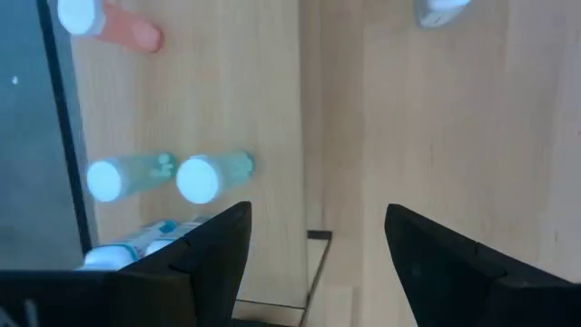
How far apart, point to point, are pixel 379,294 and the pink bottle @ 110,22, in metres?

0.388 m

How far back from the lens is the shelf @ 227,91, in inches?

8.6 in

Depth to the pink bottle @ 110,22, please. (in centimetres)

17.9 cm

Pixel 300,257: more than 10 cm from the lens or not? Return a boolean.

true

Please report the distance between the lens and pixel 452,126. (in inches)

12.5 in

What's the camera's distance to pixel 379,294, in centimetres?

37.2 cm

